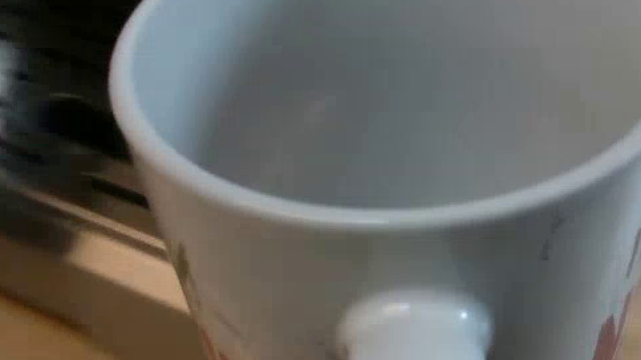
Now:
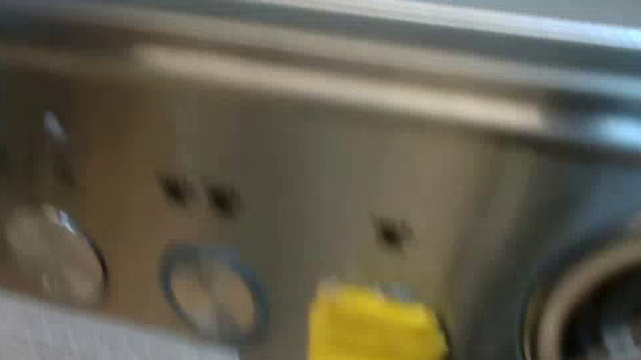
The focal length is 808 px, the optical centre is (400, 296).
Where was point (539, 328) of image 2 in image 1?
out of view
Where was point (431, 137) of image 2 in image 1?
out of view
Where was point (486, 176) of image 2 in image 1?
out of view
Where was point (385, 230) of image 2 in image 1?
out of view
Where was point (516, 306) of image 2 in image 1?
out of view
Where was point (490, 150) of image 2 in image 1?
out of view
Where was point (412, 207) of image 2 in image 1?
out of view
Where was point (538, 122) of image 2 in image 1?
out of view
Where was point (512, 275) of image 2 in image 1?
out of view
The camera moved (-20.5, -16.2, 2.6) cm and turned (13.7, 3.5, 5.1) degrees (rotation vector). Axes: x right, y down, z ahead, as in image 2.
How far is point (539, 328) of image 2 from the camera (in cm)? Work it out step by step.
Same point in image 1: out of view, so can't triangulate
Depth ≈ 11.9 cm
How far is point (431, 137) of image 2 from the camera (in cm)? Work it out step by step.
Same point in image 1: out of view, so can't triangulate
Depth ≈ 10.5 cm
